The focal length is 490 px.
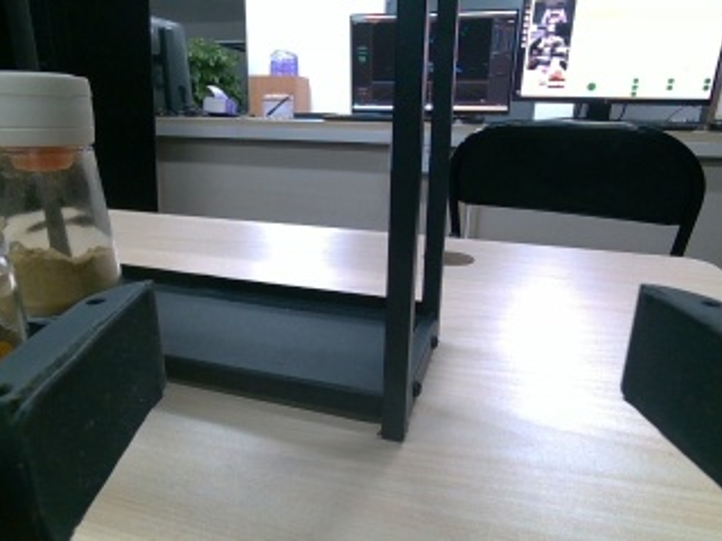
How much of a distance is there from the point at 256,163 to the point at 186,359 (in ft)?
5.339

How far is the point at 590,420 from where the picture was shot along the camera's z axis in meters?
0.258

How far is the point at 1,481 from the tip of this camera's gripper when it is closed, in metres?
0.076

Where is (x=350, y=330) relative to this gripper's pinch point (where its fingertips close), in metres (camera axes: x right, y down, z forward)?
(-0.012, 0.033, 0.217)

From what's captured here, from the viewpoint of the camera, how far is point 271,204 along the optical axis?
1.842 meters

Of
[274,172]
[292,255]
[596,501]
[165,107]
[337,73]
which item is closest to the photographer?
[596,501]

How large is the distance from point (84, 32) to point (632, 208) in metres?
1.535

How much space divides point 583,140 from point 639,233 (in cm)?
70.6

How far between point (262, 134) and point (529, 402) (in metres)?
1.656

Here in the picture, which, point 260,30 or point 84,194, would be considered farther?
point 260,30

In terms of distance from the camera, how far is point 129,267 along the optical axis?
408mm

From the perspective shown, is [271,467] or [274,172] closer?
[271,467]

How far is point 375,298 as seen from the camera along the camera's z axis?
357mm

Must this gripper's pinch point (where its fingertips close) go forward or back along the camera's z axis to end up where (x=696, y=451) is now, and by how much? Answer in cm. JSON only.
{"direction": "back", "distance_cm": 3.0}

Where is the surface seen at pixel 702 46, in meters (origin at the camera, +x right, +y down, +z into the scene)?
(1.079, -0.710, 1.576)

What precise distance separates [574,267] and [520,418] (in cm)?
29.6

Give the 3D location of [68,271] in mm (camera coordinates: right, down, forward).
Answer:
(-148, 1, 243)

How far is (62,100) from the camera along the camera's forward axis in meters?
0.234

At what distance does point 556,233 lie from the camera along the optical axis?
1.547 metres

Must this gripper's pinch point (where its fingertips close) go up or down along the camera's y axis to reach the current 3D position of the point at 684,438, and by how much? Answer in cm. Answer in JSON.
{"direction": "down", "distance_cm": 2.2}

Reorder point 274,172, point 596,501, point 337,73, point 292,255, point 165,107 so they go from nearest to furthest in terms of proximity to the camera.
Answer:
point 596,501 → point 292,255 → point 274,172 → point 165,107 → point 337,73

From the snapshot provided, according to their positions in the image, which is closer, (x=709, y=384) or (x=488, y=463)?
(x=709, y=384)

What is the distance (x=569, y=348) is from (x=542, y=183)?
0.737m

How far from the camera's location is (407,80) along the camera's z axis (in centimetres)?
17.6

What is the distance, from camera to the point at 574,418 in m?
0.259

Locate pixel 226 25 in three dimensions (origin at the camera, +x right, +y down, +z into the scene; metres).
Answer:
(-1.274, -2.319, 4.595)

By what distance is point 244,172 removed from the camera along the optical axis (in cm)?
183.1
